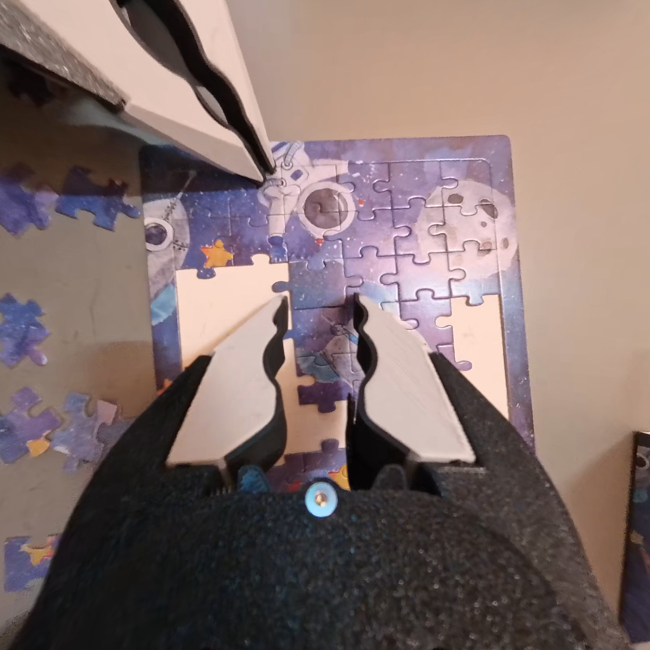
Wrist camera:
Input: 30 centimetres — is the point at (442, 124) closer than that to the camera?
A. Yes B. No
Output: A.
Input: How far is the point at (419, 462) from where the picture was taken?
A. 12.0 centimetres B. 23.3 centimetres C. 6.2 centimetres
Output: C.
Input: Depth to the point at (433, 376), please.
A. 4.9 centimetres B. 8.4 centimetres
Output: B.
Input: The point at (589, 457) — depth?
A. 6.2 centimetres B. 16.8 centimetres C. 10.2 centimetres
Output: B.
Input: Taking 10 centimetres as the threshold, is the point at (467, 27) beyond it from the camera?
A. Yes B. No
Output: A.
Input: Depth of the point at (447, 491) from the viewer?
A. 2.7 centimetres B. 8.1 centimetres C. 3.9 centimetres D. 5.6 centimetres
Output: D.
